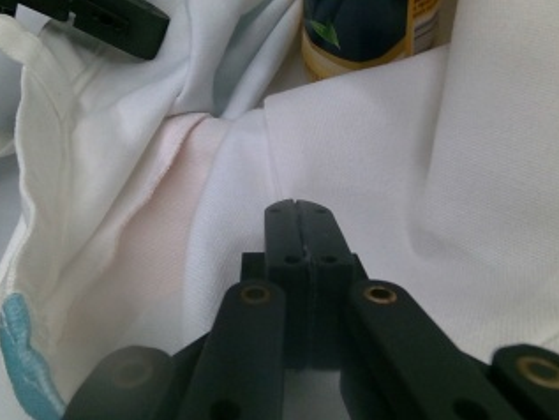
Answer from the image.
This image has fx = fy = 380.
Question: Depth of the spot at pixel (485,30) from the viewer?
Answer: approx. 0.115 m

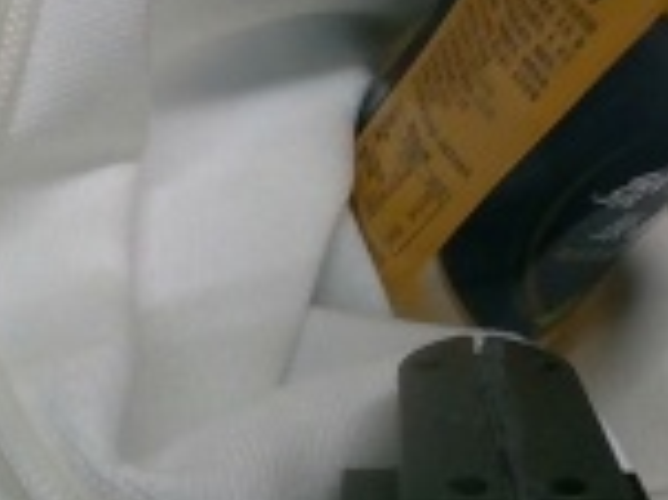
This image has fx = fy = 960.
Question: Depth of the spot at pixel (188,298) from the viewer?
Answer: approx. 0.137 m

